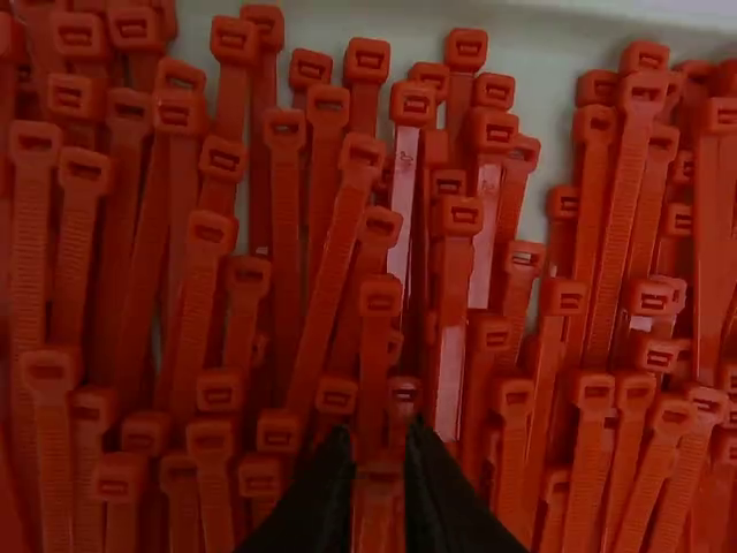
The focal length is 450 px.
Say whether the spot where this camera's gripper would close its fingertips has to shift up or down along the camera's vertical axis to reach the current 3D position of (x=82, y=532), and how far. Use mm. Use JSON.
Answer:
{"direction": "down", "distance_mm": 19}

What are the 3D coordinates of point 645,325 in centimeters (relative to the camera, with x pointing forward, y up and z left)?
(10.9, -1.1, -6.5)

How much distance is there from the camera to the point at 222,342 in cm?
9.9

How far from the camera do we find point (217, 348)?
9.8cm

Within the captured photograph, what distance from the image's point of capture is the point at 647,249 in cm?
11.0

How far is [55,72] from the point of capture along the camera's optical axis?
89 millimetres

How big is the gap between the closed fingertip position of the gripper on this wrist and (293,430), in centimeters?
1.9

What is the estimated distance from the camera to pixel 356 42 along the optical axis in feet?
0.31

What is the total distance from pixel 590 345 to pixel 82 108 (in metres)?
0.12

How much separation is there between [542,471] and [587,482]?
1.1cm

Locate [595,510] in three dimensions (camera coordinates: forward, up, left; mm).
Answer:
(111, -57, -54)

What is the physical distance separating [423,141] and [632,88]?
0.05 m

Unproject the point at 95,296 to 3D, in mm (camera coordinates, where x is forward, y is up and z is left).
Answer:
(94, -3, 60)

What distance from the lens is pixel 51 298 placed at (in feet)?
0.30

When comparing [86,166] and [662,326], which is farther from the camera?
[662,326]

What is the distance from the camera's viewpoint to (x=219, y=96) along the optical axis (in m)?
0.10

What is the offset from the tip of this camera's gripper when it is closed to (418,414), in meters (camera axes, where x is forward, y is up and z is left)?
(0.009, 0.004, -0.009)

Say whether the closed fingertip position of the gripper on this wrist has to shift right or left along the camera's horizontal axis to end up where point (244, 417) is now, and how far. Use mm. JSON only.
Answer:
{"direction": "left", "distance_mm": 30}

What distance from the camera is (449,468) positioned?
0.256 ft

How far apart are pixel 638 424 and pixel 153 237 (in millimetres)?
118

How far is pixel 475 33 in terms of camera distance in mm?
103

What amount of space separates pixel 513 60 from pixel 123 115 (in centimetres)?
8.9

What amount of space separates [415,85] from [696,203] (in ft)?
0.25
